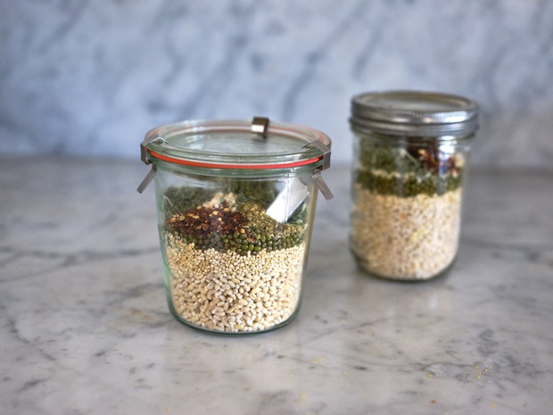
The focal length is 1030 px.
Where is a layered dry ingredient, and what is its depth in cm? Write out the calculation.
Position in the image: (232, 258)
Edges: (191, 188), (273, 326)
Span in pixels = sqrt((273 - 191)^2 + (326 - 188)^2) = 161 px
Real span ≈ 9.3 cm
Distance = focal length * real span / span in pixels = 1030 * 9.3 / 161 = 59.5 cm
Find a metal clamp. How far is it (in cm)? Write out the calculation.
Position in the image: (147, 161)
Edges: (143, 191), (151, 138)
Span in pixels = sqrt((151 - 143)^2 + (191 - 138)^2) = 54 px
Real span ≈ 3.2 cm
Distance = focal length * real span / span in pixels = 1030 * 3.2 / 54 = 61.0 cm
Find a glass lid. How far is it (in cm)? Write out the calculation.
Position in the image: (235, 144)
Edges: (143, 142), (328, 145)
Span in pixels = sqrt((328 - 143)^2 + (145 - 142)^2) = 185 px
Real span ≈ 11.3 cm
Distance = focal length * real span / span in pixels = 1030 * 11.3 / 185 = 62.9 cm
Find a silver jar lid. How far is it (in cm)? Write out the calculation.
Position in the image: (414, 113)
Edges: (351, 111), (477, 116)
Span in pixels = sqrt((477 - 351)^2 + (116 - 111)^2) = 126 px
Real span ≈ 8.2 cm
Distance = focal length * real span / span in pixels = 1030 * 8.2 / 126 = 67.0 cm
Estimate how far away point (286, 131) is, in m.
0.651
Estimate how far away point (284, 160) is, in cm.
58.6
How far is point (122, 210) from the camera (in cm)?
83.4
